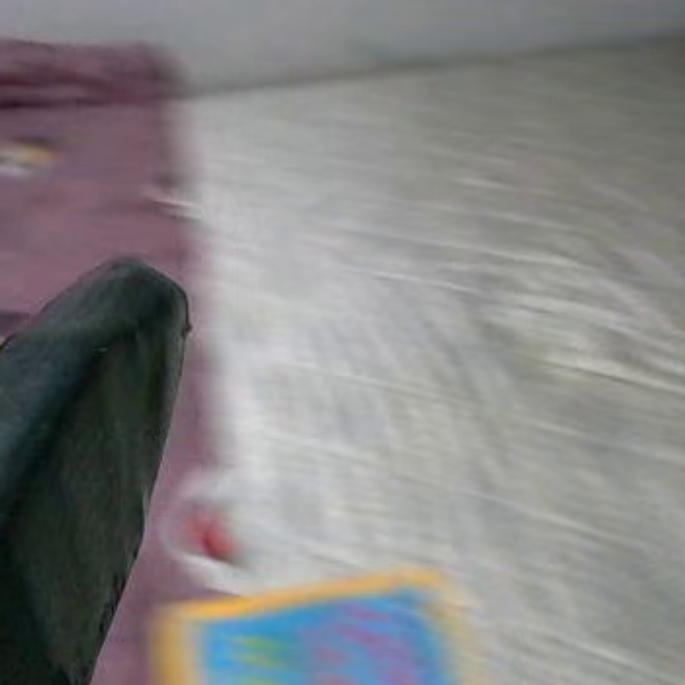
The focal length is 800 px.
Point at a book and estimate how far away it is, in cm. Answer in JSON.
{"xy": [321, 674], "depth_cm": 47.6}
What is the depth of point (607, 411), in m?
0.683
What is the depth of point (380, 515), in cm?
59.1
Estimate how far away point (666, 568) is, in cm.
54.5
